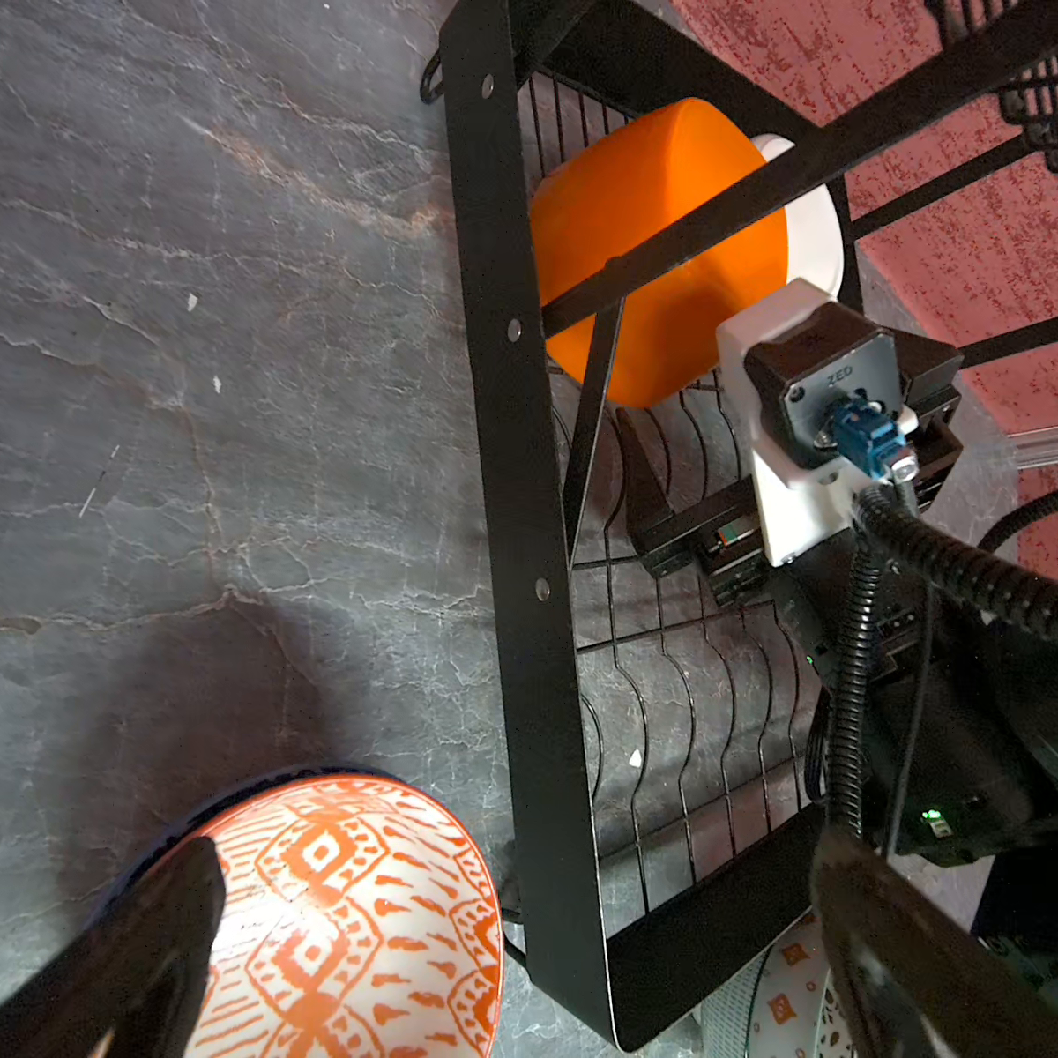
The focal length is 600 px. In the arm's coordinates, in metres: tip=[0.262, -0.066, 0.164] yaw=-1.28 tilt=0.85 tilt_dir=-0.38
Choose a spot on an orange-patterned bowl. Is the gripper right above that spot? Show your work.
Orange-patterned bowl: pixel (357, 945)
Spot straight below the gripper: (333, 771)
Gap right in the image ≈ 0.026 m
Gap up in the image ≈ -0.063 m
Image right, in the arm's axes = (cos(yaw), sin(yaw)) = (cos(-1.28), sin(-1.28)) = (0.287, -0.958)
Image up, in the arm's axes = (-sin(yaw), cos(yaw)) = (0.958, 0.287)
Move = gap right · image right + gap up · image up = 0.026 · (0.287, -0.958) + (-0.063) · (0.958, 0.287) = (-0.053, -0.043) m
New position = tip + move = (0.262, -0.066) + (-0.053, -0.043) = (0.209, -0.109) m
Distance to move = √((-0.053)² + (-0.043)²) = 0.068 m
Lined up (within 0.02 m)? 0.068 ≥ 0.02, so no
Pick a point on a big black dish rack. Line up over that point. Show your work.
Big black dish rack: pixel (668, 817)
Spot straight below the gripper: (333, 771)
Gap right in the image ≈ 0.209 m
Gap up in the image ≈ -0.061 m
Image right, in the arm's axes = (cos(yaw), sin(yaw)) = (cos(-1.28), sin(-1.28)) = (0.287, -0.958)
Image up, in the arm's axes = (-sin(yaw), cos(yaw)) = (0.958, 0.287)
Move = gap right · image right + gap up · image up = 0.209 · (0.287, -0.958) + (-0.061) · (0.958, 0.287) = (0.002, -0.218) m
New position = tip + move = (0.262, -0.066) + (0.002, -0.218) = (0.264, -0.284) m
Distance to move = √(0.002² + (-0.218)²) = 0.218 m
Already lined up (within 0.02 m)? 0.218 ≥ 0.02, so no
